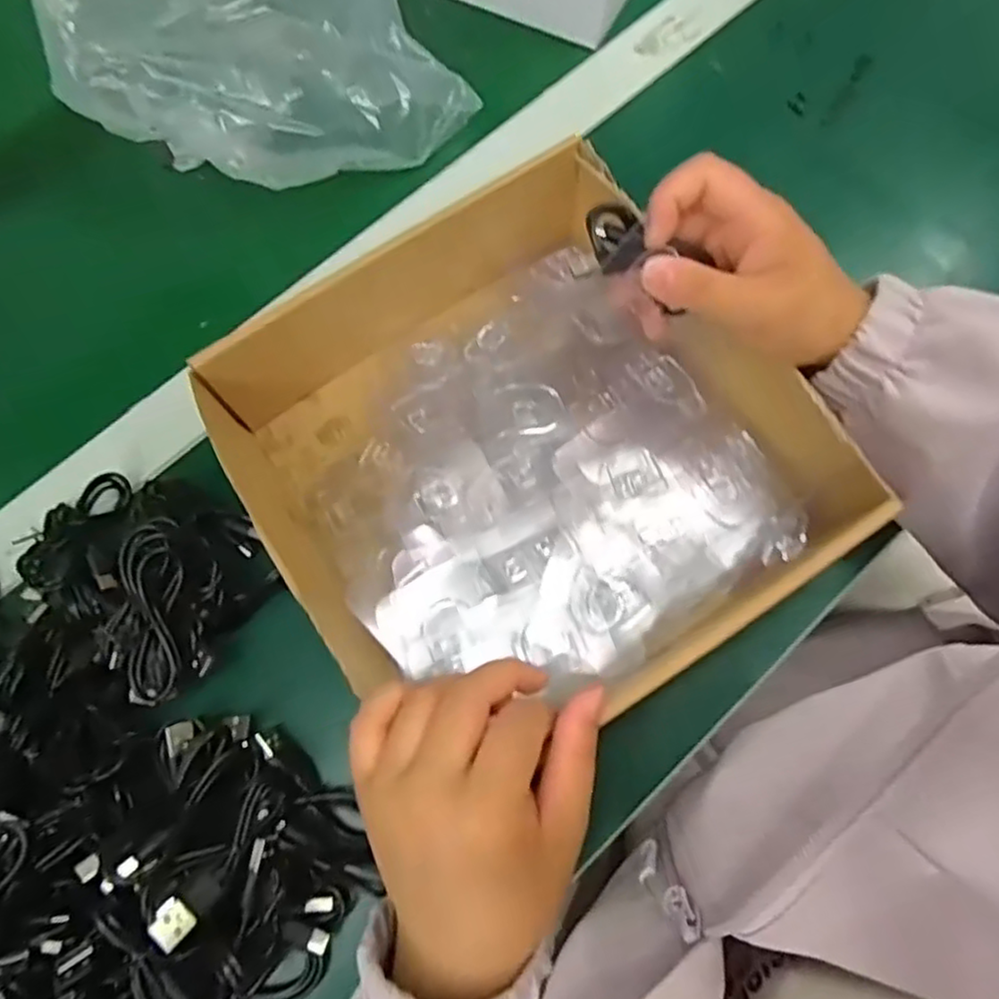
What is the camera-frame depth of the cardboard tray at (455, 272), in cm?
35.1
